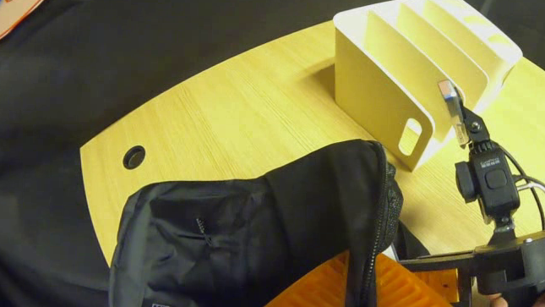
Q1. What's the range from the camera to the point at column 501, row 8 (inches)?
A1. about 24.5 in

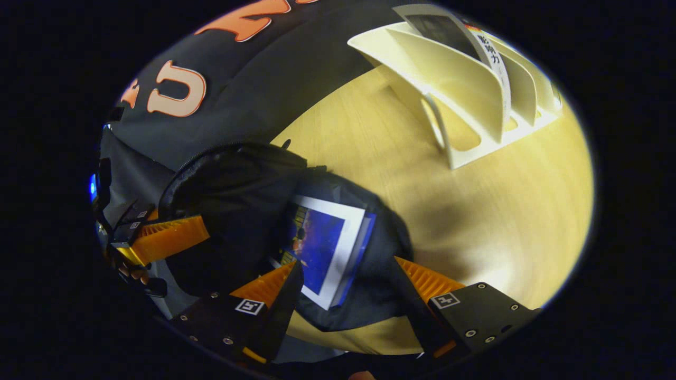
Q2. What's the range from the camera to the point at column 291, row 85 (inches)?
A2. about 16.9 in

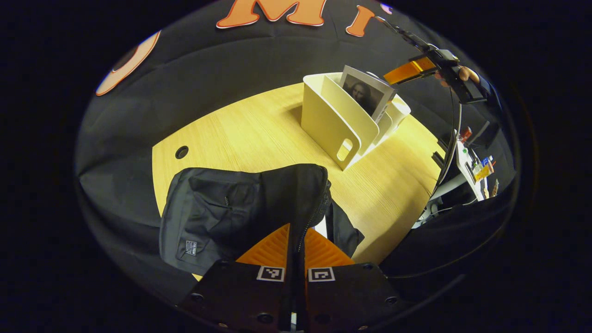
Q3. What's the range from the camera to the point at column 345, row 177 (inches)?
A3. about 15.2 in

